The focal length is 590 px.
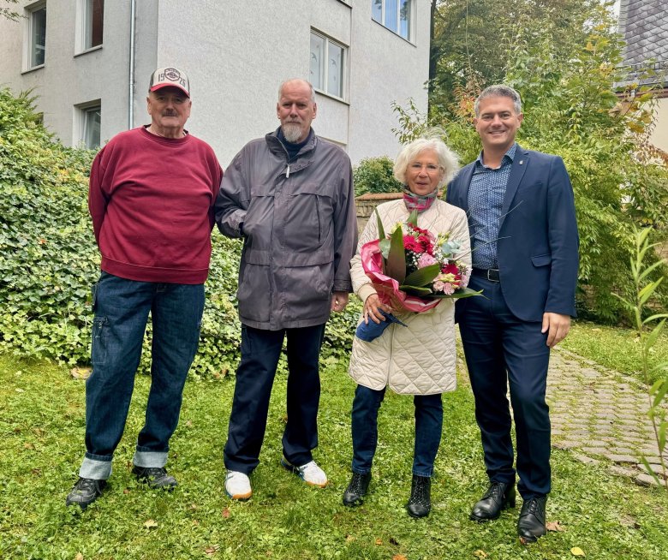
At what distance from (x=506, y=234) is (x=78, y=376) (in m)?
3.67

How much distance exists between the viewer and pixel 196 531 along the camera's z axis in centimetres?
289

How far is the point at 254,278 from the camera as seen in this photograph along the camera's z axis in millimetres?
3207

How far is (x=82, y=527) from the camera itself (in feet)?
9.29

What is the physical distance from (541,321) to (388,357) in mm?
805

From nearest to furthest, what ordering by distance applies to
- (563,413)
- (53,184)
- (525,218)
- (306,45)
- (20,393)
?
(525,218) < (20,393) < (563,413) < (53,184) < (306,45)

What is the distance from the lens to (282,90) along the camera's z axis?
325 centimetres

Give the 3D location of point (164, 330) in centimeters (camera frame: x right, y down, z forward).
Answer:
(-92, 28, 317)

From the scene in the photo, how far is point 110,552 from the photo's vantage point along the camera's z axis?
267 cm

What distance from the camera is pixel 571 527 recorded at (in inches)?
124

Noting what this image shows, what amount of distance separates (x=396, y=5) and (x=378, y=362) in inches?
684

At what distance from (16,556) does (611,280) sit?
30.8 feet

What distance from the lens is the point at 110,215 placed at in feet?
9.98

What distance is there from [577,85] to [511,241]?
8.17m

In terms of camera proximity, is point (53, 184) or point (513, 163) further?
point (53, 184)

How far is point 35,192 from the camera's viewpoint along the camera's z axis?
714 cm

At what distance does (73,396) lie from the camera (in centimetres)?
447

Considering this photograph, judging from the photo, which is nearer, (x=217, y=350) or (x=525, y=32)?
(x=217, y=350)

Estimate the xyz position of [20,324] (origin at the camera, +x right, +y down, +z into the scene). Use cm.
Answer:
(-276, 39, 516)

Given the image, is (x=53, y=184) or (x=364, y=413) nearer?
(x=364, y=413)

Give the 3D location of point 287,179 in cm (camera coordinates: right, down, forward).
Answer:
(-26, -56, 323)

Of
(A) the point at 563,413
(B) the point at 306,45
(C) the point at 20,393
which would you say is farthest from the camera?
(B) the point at 306,45

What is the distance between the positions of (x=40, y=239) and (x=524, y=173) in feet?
17.0
